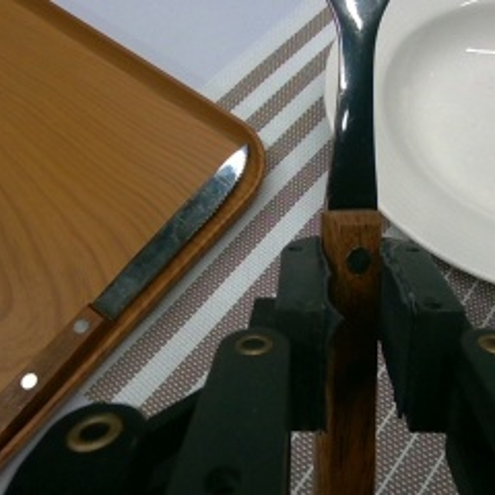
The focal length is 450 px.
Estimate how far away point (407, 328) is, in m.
0.074
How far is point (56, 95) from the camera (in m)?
0.255
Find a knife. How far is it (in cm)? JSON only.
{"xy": [71, 355], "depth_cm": 18.1}
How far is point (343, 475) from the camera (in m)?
0.095
